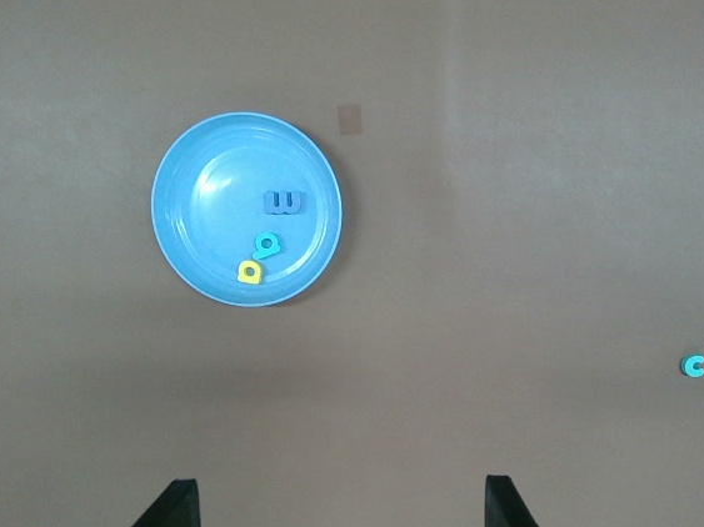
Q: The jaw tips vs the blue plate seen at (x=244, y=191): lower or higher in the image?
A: In the image, the jaw tips appear lower than the blue plate seen at (x=244, y=191).
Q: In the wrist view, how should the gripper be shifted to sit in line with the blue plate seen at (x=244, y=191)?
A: 12.9 cm left and 15.0 cm up, then it's aligned.
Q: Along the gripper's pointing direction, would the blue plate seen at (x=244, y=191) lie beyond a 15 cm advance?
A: Yes
